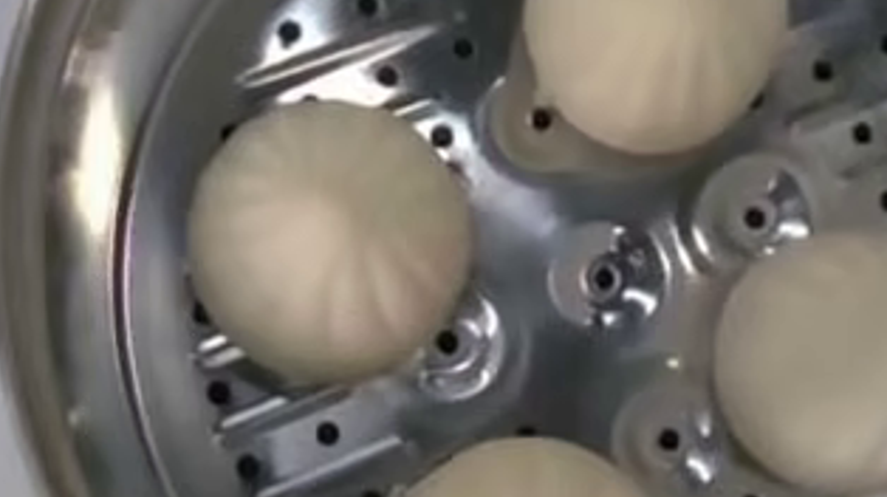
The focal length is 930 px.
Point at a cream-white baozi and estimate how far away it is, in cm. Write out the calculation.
Position in the image: (331, 216)
Edge pixels: (228, 141), (424, 336)
Apparent size = sqrt((424 - 228)^2 + (336 - 141)^2) = 276 px
Real size ≈ 6.8 cm
Distance from the camera = focal length * real size / apparent size = 930 * 6.8 / 276 = 22.9 cm
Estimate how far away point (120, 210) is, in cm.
24.9
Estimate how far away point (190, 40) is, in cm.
25.9
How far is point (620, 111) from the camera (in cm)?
24.2
